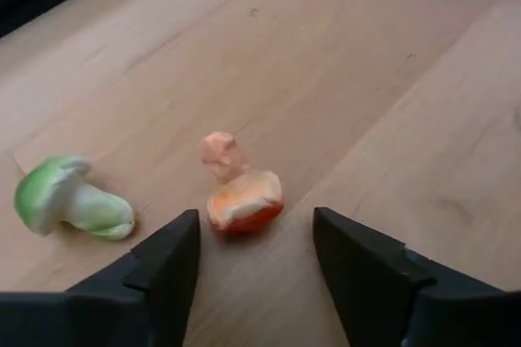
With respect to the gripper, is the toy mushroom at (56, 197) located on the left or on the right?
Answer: left
